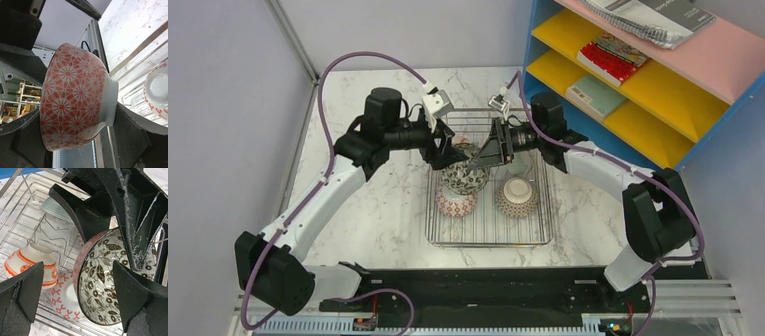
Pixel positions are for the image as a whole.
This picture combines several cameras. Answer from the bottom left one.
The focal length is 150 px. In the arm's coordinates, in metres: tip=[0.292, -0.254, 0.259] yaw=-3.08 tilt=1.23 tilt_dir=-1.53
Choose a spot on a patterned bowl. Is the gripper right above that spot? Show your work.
Patterned bowl: at (66, 300)
Going straight down, the gripper lands at: (78, 265)
Gap right in the image ≈ -0.015 m
Gap up in the image ≈ -0.035 m
Image right, in the arm's axes = (cos(yaw), sin(yaw)) = (cos(-3.08), sin(-3.08)) = (-0.998, -0.062)
Image up, in the arm's axes = (-sin(yaw), cos(yaw)) = (0.062, -0.998)
Move = gap right · image right + gap up · image up = -0.015 · (-0.998, -0.062) + (-0.035) · (0.062, -0.998) = (0.013, 0.036) m
New position = tip + move = (0.292, -0.254) + (0.013, 0.036) = (0.305, -0.218) m
Distance to move = √(0.013² + 0.036²) = 0.038 m
Lined up (within 0.02 m)? 0.038 ≥ 0.02, so no
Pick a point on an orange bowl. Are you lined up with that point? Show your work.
Orange bowl: at (38, 256)
Going straight down, the gripper lands at: (78, 265)
Gap right in the image ≈ -0.069 m
Gap up in the image ≈ 0.042 m
Image right, in the arm's axes = (cos(yaw), sin(yaw)) = (cos(-3.08), sin(-3.08)) = (-0.998, -0.062)
Image up, in the arm's axes = (-sin(yaw), cos(yaw)) = (0.062, -0.998)
Move = gap right · image right + gap up · image up = -0.069 · (-0.998, -0.062) + 0.042 · (0.062, -0.998) = (0.071, -0.038) m
New position = tip + move = (0.292, -0.254) + (0.071, -0.038) = (0.363, -0.292) m
Distance to move = √(0.071² + (-0.038)²) = 0.081 m
Lined up (within 0.02 m)? 0.081 ≥ 0.02, so no
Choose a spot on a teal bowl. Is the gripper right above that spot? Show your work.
Teal bowl: at (55, 209)
Going straight down, the gripper lands at: (78, 265)
Gap right in the image ≈ -0.040 m
Gap up in the image ≈ 0.144 m
Image right, in the arm's axes = (cos(yaw), sin(yaw)) = (cos(-3.08), sin(-3.08)) = (-0.998, -0.062)
Image up, in the arm's axes = (-sin(yaw), cos(yaw)) = (0.062, -0.998)
Move = gap right · image right + gap up · image up = -0.040 · (-0.998, -0.062) + 0.144 · (0.062, -0.998) = (0.049, -0.141) m
New position = tip + move = (0.292, -0.254) + (0.049, -0.141) = (0.341, -0.395) m
Distance to move = √(0.049² + (-0.141)²) = 0.149 m
Lined up (within 0.02 m)? 0.149 ≥ 0.02, so no
